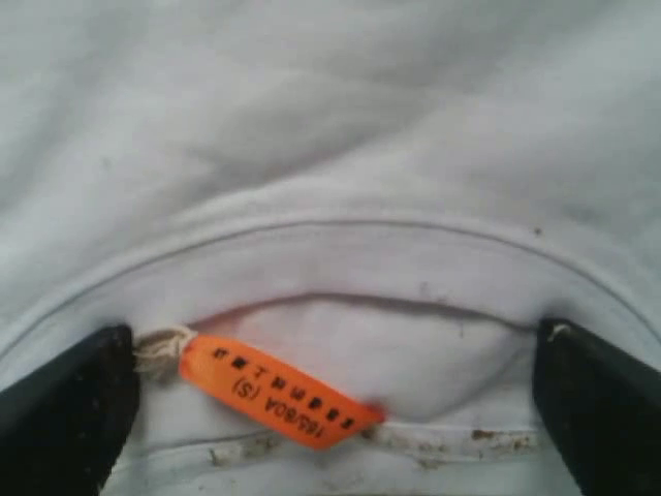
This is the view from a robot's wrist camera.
Lateral offset direction of the orange tag relative to the TCP: left or right? Left
